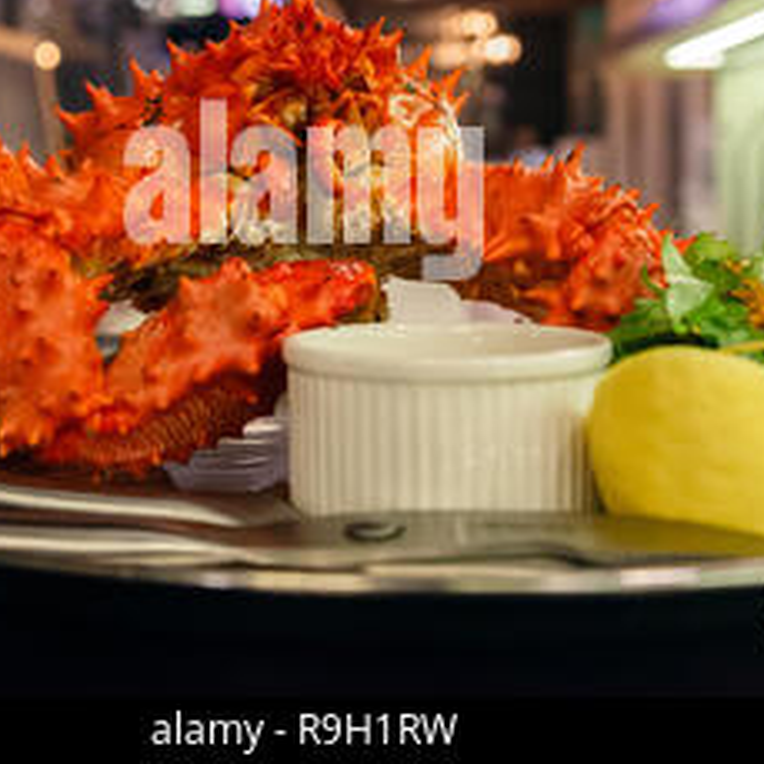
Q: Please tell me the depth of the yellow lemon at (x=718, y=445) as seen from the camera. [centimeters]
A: 43.2
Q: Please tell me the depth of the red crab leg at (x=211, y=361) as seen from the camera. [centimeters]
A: 49.7
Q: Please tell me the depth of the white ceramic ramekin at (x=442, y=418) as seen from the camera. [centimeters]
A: 46.8
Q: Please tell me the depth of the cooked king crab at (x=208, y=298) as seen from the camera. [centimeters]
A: 50.2
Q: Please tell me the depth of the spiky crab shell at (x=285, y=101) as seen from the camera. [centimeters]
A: 57.6
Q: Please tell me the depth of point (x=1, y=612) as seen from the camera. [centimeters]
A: 44.3
